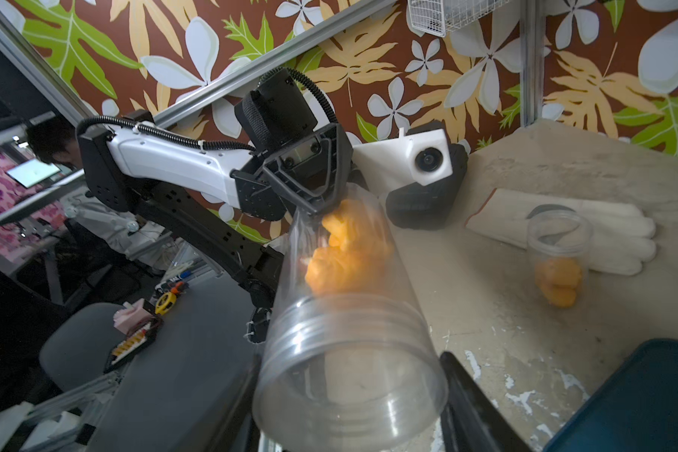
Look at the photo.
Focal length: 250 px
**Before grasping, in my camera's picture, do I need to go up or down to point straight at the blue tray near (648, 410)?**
down

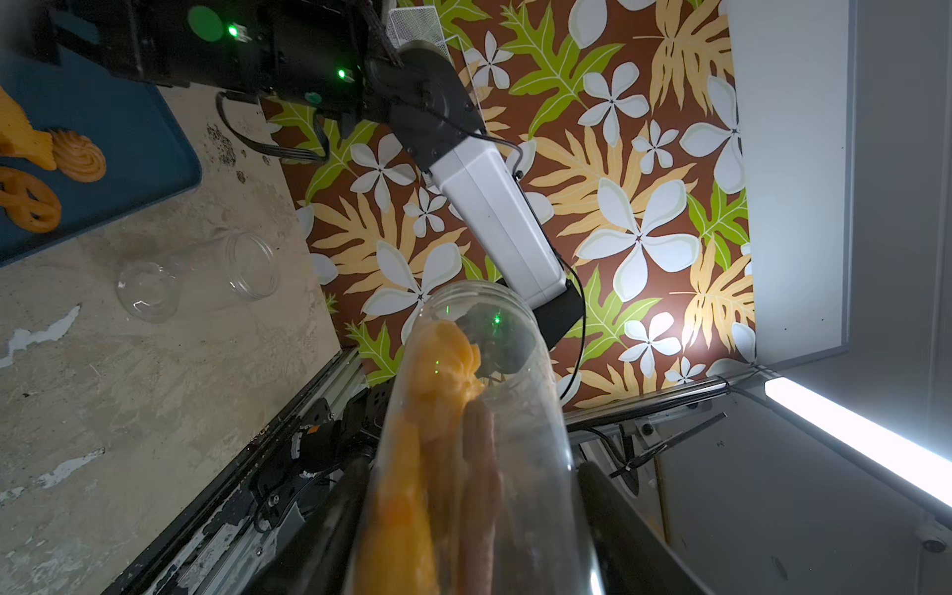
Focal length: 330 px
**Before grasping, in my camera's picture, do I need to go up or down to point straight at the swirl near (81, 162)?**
up

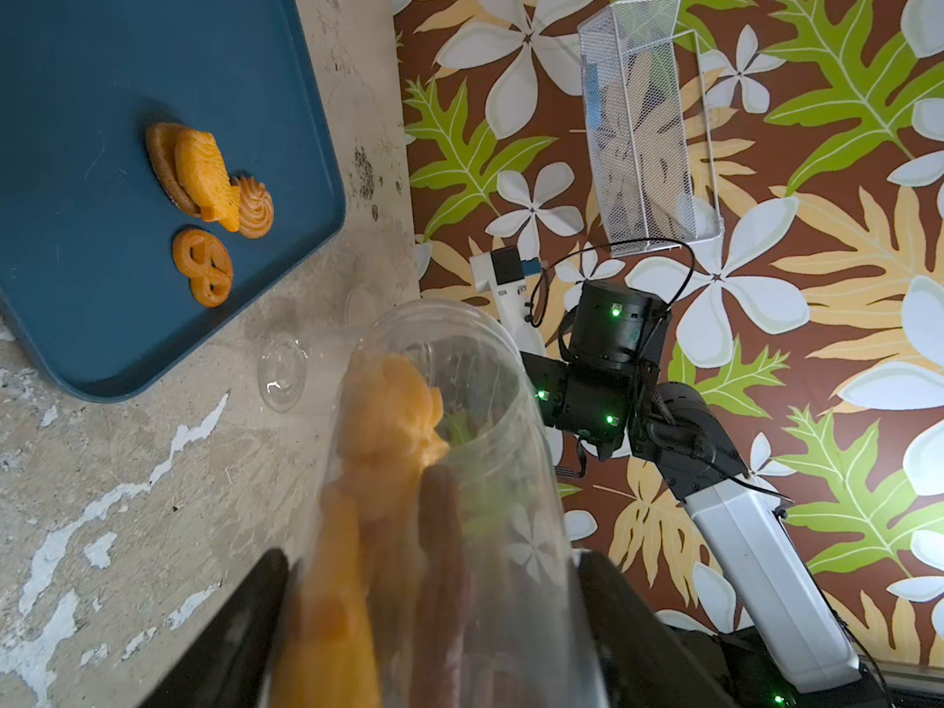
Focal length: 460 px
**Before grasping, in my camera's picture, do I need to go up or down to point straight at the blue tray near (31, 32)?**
up

